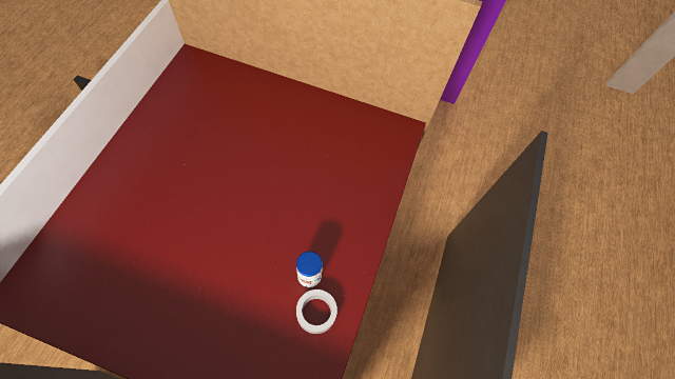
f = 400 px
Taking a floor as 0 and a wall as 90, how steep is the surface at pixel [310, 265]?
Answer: around 0 degrees
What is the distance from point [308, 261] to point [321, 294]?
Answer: around 4.1 inches
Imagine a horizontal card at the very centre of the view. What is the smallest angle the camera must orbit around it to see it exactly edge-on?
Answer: around 63 degrees
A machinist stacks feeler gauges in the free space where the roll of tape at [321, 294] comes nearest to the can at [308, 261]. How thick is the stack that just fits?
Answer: around 0.7 inches
